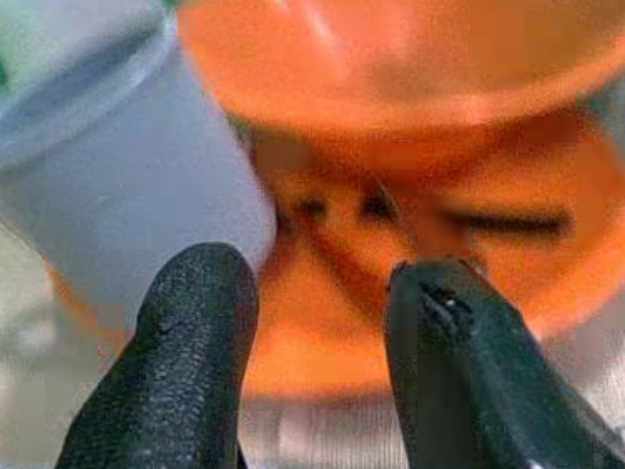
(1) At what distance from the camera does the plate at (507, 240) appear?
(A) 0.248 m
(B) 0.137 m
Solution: A
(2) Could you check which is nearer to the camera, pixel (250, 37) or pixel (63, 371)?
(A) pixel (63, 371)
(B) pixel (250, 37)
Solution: A
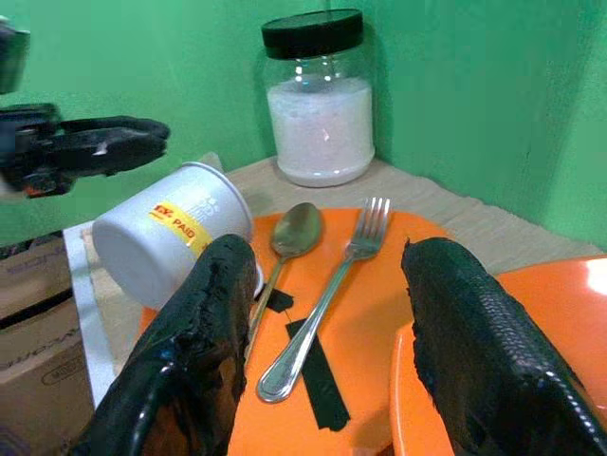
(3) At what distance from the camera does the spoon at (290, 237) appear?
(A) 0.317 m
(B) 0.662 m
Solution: A
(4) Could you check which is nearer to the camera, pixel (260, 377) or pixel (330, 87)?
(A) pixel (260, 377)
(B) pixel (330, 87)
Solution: A
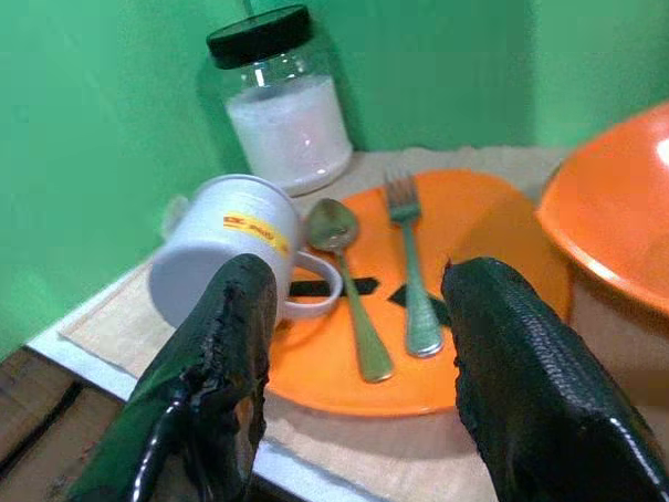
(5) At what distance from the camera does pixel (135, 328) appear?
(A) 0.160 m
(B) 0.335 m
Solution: B
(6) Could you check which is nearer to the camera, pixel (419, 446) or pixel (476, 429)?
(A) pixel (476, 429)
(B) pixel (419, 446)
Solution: A
